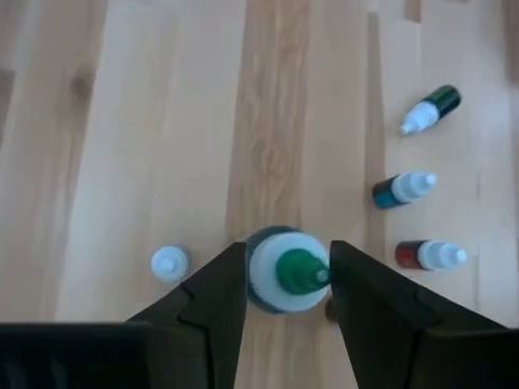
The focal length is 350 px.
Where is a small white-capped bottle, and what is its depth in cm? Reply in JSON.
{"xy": [407, 187], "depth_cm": 20.1}
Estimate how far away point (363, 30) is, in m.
0.253
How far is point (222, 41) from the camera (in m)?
0.231
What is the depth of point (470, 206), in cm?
24.9
